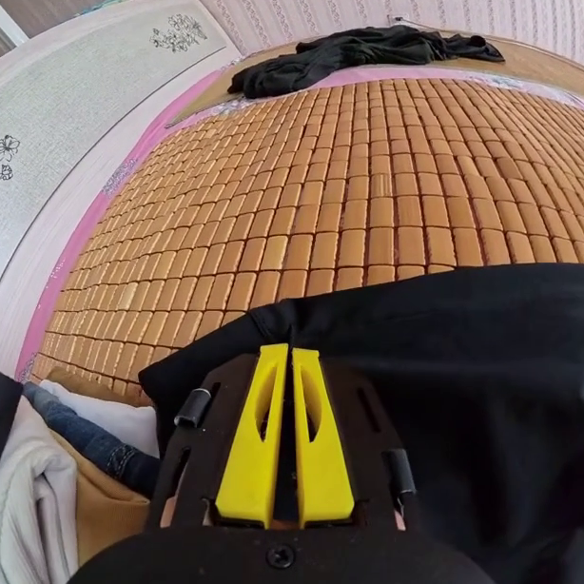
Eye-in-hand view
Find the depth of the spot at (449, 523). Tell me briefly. The spot at (449, 523) is at a depth of 4.2in.
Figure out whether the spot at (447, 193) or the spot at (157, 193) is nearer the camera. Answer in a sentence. Depth-wise, of the spot at (157, 193) and the spot at (447, 193), the nearer is the spot at (447, 193).
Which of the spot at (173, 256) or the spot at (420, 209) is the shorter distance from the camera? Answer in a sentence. Of the spot at (173, 256) and the spot at (420, 209), nearest the camera position is the spot at (420, 209).
